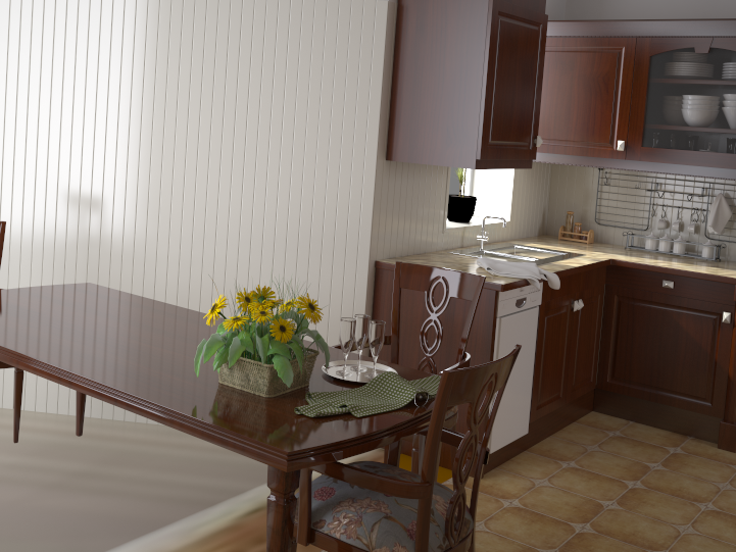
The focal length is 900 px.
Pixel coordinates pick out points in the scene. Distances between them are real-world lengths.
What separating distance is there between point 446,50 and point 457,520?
7.21ft

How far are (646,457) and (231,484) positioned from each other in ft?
6.26

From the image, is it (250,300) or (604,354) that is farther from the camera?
(604,354)

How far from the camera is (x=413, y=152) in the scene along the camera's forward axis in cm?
386

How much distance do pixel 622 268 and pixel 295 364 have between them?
2.86m

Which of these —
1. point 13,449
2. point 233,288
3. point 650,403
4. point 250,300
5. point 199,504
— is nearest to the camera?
point 250,300

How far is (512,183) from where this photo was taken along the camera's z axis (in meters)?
5.02

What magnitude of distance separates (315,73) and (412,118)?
461mm

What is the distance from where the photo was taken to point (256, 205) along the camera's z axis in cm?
393

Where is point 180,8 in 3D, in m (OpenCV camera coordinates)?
(-0.82, -1.16, 3.80)

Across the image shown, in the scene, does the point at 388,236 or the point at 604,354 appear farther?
the point at 604,354

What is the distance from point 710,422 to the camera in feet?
14.9

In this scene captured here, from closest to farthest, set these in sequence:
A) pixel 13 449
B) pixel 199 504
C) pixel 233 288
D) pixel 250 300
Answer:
1. pixel 250 300
2. pixel 199 504
3. pixel 13 449
4. pixel 233 288

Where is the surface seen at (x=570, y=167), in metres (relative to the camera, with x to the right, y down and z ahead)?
(1.19, -0.64, 5.37)

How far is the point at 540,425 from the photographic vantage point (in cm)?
432

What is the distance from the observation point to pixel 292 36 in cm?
380

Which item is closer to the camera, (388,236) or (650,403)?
(388,236)

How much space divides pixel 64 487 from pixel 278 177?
59.4 inches

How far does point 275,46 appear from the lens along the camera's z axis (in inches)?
150

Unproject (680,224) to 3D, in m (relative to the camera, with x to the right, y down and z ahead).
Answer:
(1.70, -0.29, 5.06)

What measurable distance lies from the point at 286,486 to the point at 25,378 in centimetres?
259

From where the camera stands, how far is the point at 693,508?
3751 mm

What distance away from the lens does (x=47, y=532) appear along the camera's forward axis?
10.0 ft
